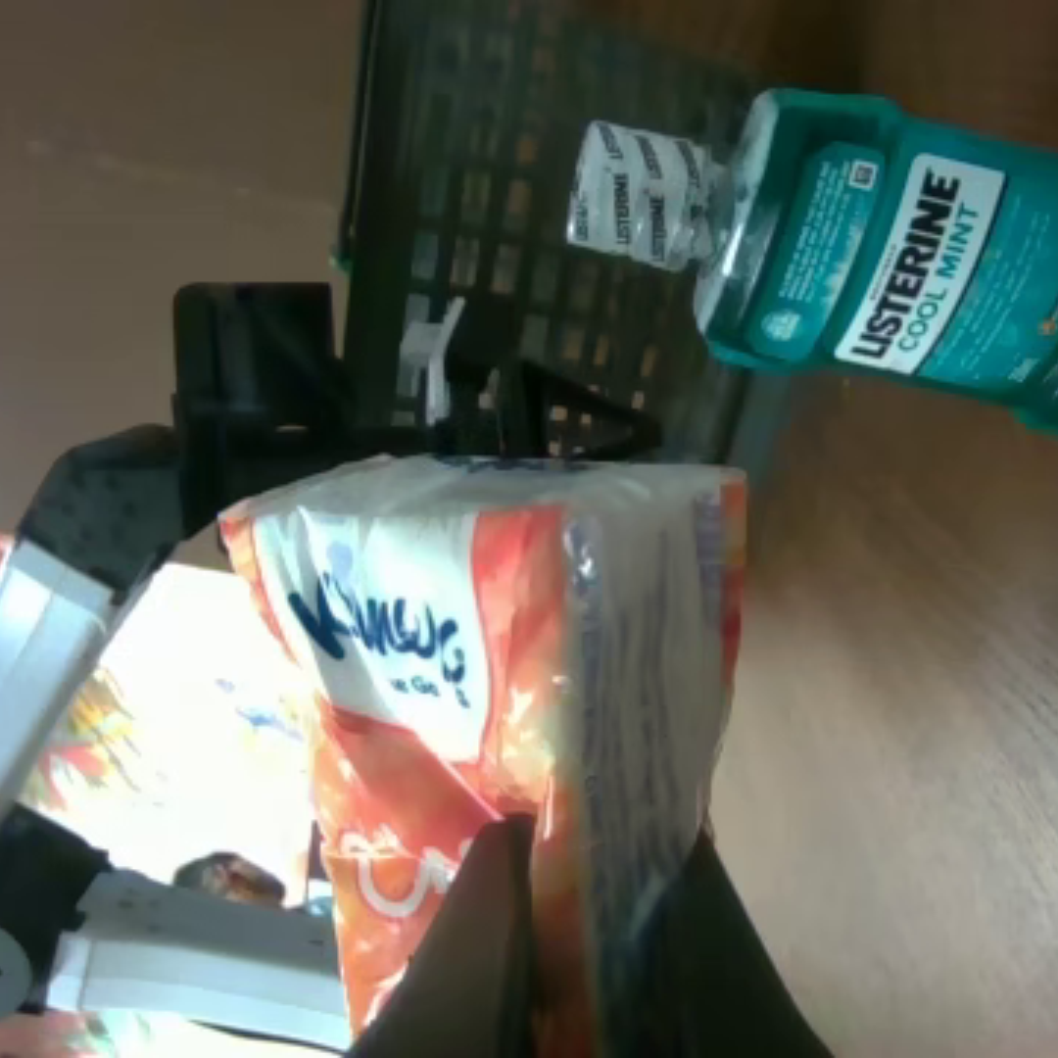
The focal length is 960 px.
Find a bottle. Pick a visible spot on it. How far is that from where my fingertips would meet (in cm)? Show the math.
Where the fingertips would meet: at (592, 877), depth ≈ 9.5 cm
Bottle: at (959, 263), depth ≈ 24.5 cm
Ahead = object depth − fingertip depth = 24.5 − 9.5 = 15.0 cm
Right of the fingertips ≈ 9.4 cm
Down from the fingertips ≈ -10.3 cm
Distance = √(ahead² + right² + down²) = √(15.0² + 9.4² + (-10.3)²) = 20.5 cm
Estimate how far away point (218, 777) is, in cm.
269.9
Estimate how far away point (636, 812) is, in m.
0.08
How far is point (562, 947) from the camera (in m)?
0.08
